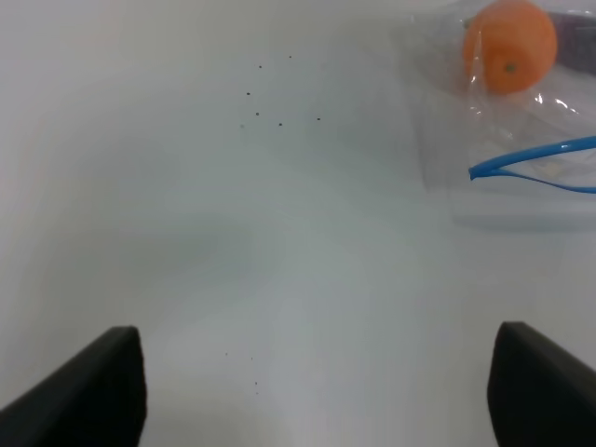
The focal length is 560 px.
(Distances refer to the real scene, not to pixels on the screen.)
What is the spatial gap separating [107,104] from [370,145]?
234 millimetres

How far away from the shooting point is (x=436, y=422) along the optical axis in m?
0.369

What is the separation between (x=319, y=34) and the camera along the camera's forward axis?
0.543 meters

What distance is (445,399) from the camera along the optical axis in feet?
1.234

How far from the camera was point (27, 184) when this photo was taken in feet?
1.525

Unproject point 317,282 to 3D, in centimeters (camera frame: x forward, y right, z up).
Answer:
(41.9, 1.5, -4.7)

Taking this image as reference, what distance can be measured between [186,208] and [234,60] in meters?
0.161

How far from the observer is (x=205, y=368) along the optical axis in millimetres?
390

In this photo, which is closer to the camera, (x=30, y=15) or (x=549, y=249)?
(x=549, y=249)

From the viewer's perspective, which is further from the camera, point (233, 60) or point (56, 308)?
point (233, 60)

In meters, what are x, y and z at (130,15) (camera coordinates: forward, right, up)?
(0.559, -0.162, 0.200)

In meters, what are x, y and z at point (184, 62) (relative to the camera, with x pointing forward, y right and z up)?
(0.527, -0.103, 0.145)

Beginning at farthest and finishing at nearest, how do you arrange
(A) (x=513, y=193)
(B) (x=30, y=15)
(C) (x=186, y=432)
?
(B) (x=30, y=15)
(A) (x=513, y=193)
(C) (x=186, y=432)

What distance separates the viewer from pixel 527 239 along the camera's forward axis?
0.433 meters

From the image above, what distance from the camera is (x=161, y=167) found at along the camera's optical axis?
471mm

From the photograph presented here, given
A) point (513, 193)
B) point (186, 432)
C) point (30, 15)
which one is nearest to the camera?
point (186, 432)

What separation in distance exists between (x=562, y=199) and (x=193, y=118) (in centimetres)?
31.1

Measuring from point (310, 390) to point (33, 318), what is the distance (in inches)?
8.03

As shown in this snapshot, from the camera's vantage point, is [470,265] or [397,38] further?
[397,38]

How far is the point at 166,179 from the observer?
0.465m

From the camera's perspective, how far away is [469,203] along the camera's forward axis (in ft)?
1.475

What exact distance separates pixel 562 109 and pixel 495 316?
0.674 ft

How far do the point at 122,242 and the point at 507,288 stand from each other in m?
0.290
